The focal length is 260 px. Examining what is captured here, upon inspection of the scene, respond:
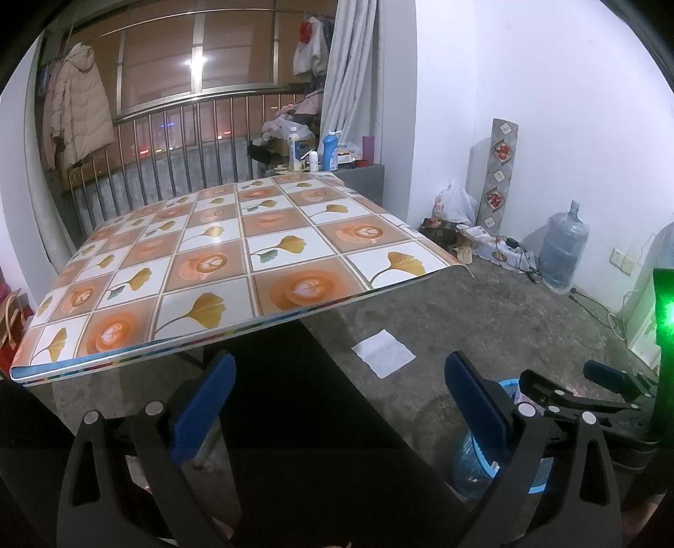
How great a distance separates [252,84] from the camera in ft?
5.88

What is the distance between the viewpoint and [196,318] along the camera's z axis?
0.650 ft

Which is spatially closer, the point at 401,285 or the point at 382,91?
the point at 401,285

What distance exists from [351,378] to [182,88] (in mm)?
2633

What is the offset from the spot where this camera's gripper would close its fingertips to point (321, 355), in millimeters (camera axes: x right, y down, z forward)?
(-17, 40, 137)

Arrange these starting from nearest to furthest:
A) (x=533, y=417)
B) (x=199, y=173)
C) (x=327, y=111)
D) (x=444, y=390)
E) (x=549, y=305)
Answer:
(x=533, y=417)
(x=444, y=390)
(x=549, y=305)
(x=327, y=111)
(x=199, y=173)

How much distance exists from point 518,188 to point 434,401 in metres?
1.37

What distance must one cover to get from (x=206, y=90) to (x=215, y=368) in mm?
2621

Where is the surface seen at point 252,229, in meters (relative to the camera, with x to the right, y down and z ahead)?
(-0.122, -0.080, 0.356)

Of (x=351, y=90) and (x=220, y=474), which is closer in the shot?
(x=220, y=474)

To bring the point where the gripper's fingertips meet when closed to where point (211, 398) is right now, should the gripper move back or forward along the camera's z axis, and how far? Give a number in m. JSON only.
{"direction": "back", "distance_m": 0.045}

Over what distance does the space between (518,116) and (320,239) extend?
1.60m

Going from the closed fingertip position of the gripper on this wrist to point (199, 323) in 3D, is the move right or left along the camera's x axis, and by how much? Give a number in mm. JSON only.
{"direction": "left", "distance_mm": 116}

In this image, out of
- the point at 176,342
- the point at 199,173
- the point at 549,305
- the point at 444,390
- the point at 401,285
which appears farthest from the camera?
the point at 199,173

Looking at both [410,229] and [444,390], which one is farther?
[444,390]

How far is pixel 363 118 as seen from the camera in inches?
54.37

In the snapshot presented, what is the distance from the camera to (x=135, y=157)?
5.126 ft

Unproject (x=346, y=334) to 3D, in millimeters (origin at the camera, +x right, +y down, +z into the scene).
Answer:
(30, 162, 841)

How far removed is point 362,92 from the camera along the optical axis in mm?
1248

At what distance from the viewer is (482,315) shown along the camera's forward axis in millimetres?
902

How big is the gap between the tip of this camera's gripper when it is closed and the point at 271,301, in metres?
0.11

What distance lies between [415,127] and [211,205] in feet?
3.82

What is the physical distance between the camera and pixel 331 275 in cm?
25.2

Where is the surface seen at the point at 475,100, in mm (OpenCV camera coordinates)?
(912, -1217, 1209)

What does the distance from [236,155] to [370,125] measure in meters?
1.32

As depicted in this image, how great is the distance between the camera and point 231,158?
2.05 meters

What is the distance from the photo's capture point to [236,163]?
2.10m
